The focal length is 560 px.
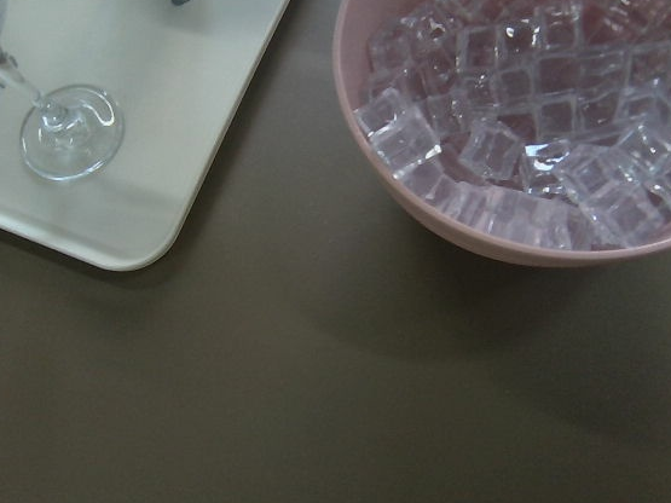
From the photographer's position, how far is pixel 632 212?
0.28 metres

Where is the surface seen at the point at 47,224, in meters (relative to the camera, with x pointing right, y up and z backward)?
(-0.189, 0.018, -0.365)

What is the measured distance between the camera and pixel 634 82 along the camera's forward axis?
0.30m

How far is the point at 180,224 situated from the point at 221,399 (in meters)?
0.12

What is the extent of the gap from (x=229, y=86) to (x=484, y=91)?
0.602 feet

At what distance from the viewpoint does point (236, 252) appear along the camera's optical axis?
1.158ft

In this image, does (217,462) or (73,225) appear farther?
(73,225)

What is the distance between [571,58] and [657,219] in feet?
0.33

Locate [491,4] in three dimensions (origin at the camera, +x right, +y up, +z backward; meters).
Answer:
(0.085, 0.135, -0.314)

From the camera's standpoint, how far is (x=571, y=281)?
0.33 meters

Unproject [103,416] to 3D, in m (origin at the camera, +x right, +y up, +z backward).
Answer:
(-0.132, -0.094, -0.315)

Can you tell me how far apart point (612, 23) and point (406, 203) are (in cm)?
15.5

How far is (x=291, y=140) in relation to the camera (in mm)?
386

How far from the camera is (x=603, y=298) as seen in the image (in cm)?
32.9

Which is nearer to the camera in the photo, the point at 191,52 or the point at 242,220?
the point at 242,220

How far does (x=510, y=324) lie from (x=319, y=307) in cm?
11.1

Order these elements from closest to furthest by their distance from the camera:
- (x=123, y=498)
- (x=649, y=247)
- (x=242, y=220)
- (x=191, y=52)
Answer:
(x=649, y=247), (x=123, y=498), (x=242, y=220), (x=191, y=52)

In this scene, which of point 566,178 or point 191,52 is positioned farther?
point 191,52

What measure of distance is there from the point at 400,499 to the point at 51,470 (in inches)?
7.55

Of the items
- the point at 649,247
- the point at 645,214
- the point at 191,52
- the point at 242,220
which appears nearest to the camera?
the point at 649,247

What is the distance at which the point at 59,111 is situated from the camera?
400 mm

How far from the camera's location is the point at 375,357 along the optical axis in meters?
0.32

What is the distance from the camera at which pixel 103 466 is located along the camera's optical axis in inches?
11.95
